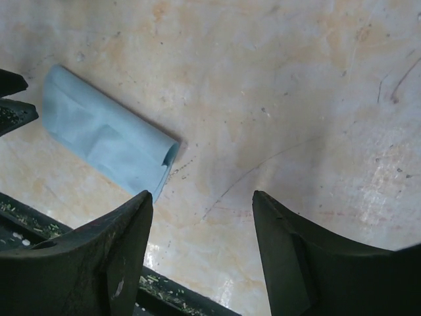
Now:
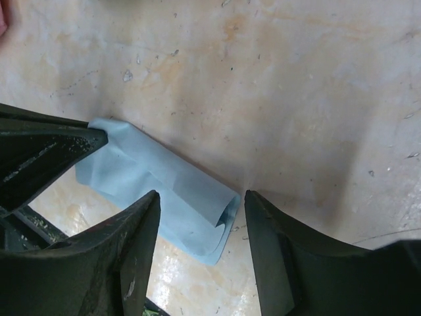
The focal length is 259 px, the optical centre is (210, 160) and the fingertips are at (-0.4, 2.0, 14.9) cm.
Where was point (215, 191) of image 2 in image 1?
[160, 139]
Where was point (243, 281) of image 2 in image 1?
[185, 214]
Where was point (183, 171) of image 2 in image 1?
[135, 124]
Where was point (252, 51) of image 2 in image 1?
[175, 28]
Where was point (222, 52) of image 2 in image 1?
[153, 31]
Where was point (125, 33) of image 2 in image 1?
[76, 21]
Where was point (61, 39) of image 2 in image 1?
[17, 29]
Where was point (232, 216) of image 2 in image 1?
[171, 160]
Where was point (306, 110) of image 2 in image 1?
[216, 70]
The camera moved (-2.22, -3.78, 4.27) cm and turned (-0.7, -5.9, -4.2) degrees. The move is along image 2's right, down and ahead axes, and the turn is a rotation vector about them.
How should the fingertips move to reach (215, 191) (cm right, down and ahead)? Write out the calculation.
Match in image 1: (160, 139)
Lens distortion: small
With the camera's turn undone = (160, 139) rotated by (0.7, 5.9, 4.2) degrees = (189, 134)
Disparity in y = 134 - 191 = -57 px
Pixels from centre = 134 - 160 = -26 px
Depth = (focal length * move down - pixels from centre * move ahead) / disparity = (259 * (-3.78) - (-26) * 4.27) / (-57) = (-979.02 - (-111.02)) / (-57) = -868 / (-57) = 15.2 cm
Right of the camera = (x - centre x) * depth / focal length = (215 - 210) * 15.2 / 259 = 0.3 cm
Down from the camera = (y - centre y) * depth / focal length = (191 - 160) * 15.2 / 259 = 1.8 cm
From the fingertips = (right, down, depth) - fingertips = (0.3, 1.8, 15.2) - (-0.4, 2.0, 14.9) = (0.7, -0.2, 0.3) cm
Would the fingertips close on that exact spot? yes
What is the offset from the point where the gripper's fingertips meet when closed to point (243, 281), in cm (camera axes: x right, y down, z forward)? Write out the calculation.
Match in image 1: (185, 214)
Lens distortion: small
With the camera's turn undone = (185, 214) rotated by (0.7, 5.9, 4.2) degrees = (208, 209)
Disparity in y = 209 - 281 = -72 px
Pixels from centre = 209 - 160 = 49 px
Depth = (focal length * move down - pixels from centre * move ahead) / disparity = (259 * (-3.78) - 49 * 4.27) / (-72) = (-979.02 - 209.23) / (-72) = -1188.25 / (-72) = 16.5 cm
Right of the camera = (x - centre x) * depth / focal length = (243 - 210) * 16.5 / 259 = 2.1 cm
Down from the camera = (y - centre y) * depth / focal length = (281 - 160) * 16.5 / 259 = 7.7 cm
From the fingertips = (right, down, depth) - fingertips = (2.1, 7.7, 16.5) - (-0.4, 2.0, 14.9) = (2.5, 5.7, 1.6) cm
Would the fingertips close on that exact spot? no
